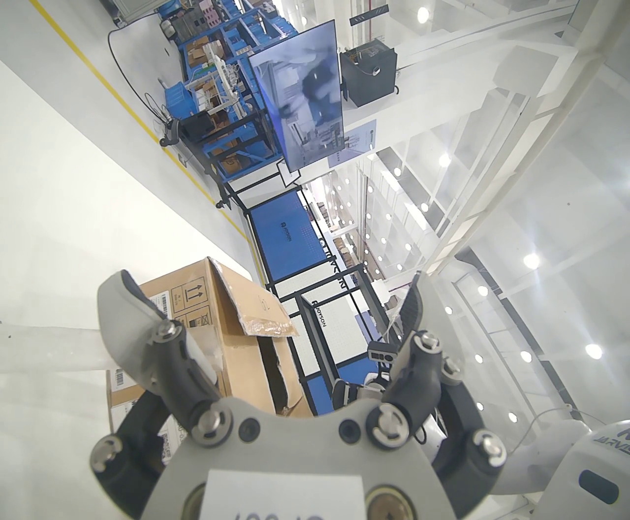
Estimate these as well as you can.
I need to know which is nearer the camera, the point at column 527, row 62 or the point at column 124, row 209. Answer in a sentence. Answer: Looking at the point at column 527, row 62 and the point at column 124, row 209, the camera sits closer to the point at column 124, row 209.
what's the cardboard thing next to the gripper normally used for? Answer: packing and shipping goods
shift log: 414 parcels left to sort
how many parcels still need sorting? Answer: 414 parcels
From the camera, how far is the box at column 198, row 301 in meters? Answer in a sentence. Answer: The z-distance from the camera to the box at column 198, row 301 is 0.27 m.
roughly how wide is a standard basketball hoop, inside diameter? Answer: It's about 46 cm (18 inches) across.
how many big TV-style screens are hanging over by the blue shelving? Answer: There is one big screen there.
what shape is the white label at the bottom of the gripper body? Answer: The label is rectangular.
Depth estimate for the point at column 316, row 122, please. Report lengths in meters. Answer in a sentence. Answer: Looking through the camera, the point at column 316, row 122 is about 2.59 m away.
